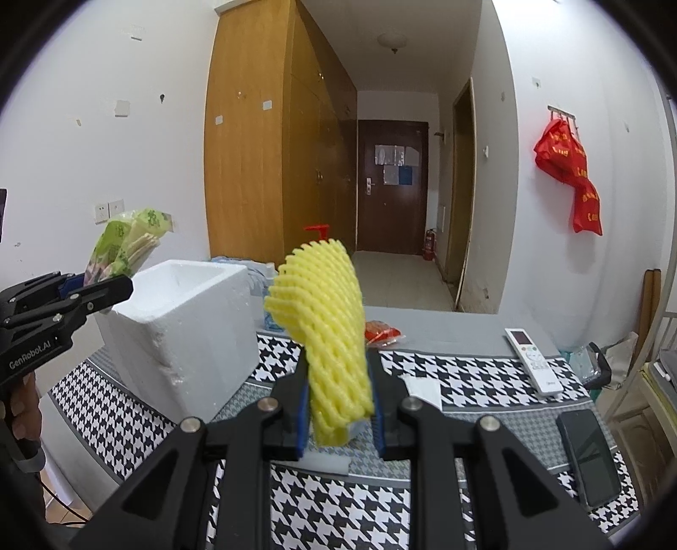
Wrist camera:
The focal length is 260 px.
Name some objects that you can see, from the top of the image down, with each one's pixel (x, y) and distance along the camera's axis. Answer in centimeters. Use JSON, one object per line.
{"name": "wooden wardrobe", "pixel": [280, 144], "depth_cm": 129.1}
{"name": "brown door", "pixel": [463, 158], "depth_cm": 222.7}
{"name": "brown door", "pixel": [392, 218], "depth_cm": 375.3}
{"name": "red fire extinguisher", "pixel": [428, 250], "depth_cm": 358.3}
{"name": "red snack package", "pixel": [378, 333], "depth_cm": 43.2}
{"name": "white foam box", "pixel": [184, 342], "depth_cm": 22.8}
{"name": "white remote control", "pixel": [546, 381], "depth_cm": 28.4}

